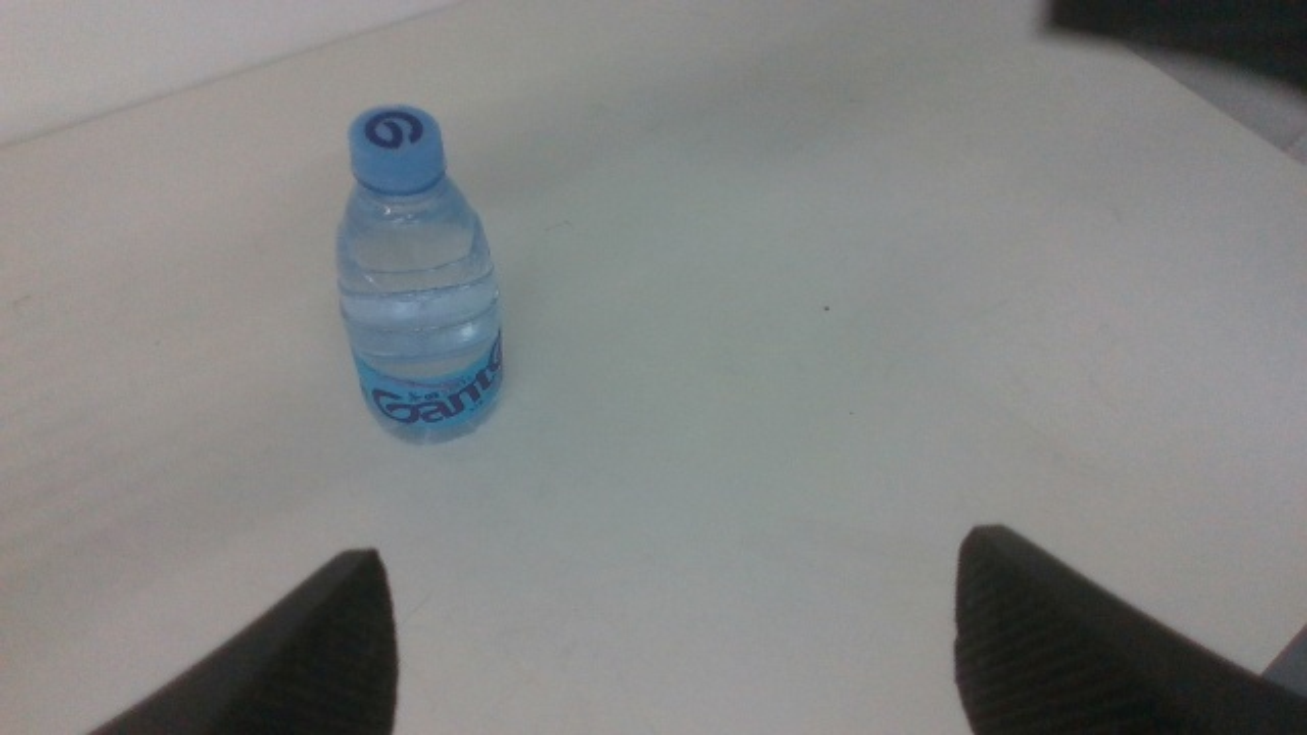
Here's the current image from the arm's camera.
With a dark bar growing down from the image's top, would the bottle near <419, 288> stay uncovered longer than the blue cap near <397, 150>?
yes

From a fixed spot the same distance from both, which of the blue cap near <397, 150> or the bottle near <419, 288> would need less zoom to fill the frame?
the bottle

Which one is the better candidate to be covered up by placing the other over it, the blue cap near <397, 150> or the bottle near <419, 288>?
the blue cap

Which half of the frame is the better place to drop a tool that must not touch the bottle near <419, 288>, right or left?
right

Rejecting the object shown lower in the frame, which of the blue cap near <397, 150> or the bottle near <419, 288> would be chosen?
the blue cap

